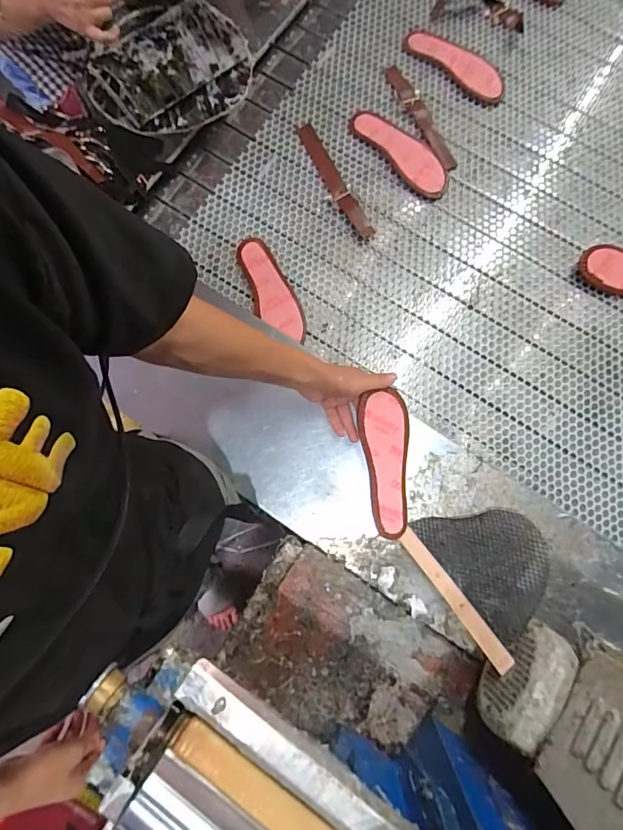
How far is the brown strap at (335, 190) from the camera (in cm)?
81.5
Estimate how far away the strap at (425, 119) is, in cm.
83.1
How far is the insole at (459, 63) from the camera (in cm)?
85.1
